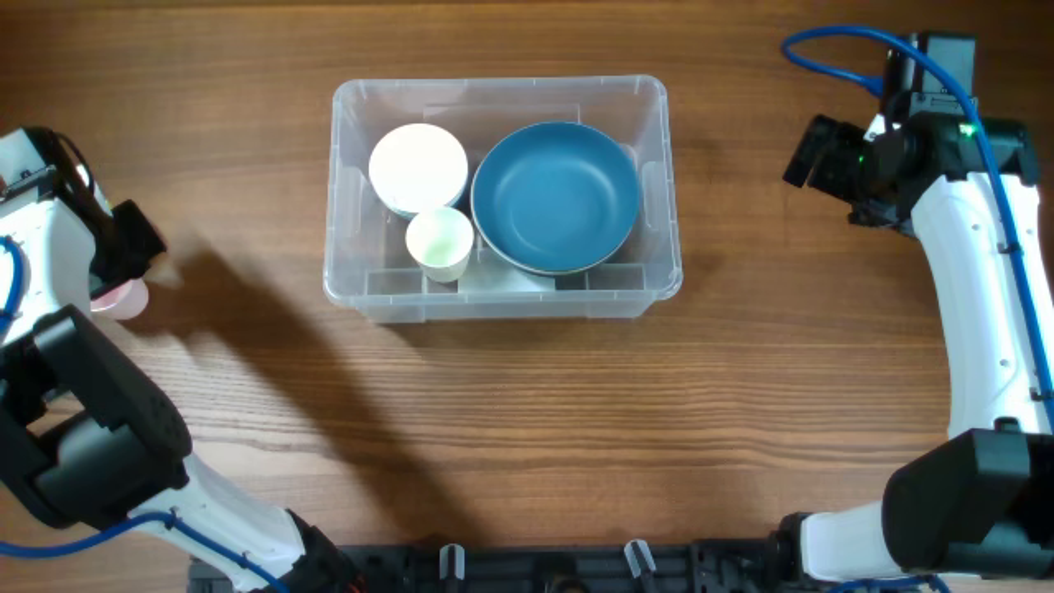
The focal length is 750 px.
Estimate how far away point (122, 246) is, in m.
0.750
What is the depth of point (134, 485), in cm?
49.3
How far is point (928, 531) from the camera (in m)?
0.446
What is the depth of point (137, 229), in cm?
79.4
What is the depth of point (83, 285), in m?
0.562
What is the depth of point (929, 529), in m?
0.444
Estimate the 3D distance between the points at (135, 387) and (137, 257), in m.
0.360
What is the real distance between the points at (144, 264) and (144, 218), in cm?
4.9
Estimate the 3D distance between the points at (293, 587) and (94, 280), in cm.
38.0
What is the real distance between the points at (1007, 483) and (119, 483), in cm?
52.8
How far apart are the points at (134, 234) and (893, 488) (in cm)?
74.5
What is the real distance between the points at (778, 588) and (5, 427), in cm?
66.2
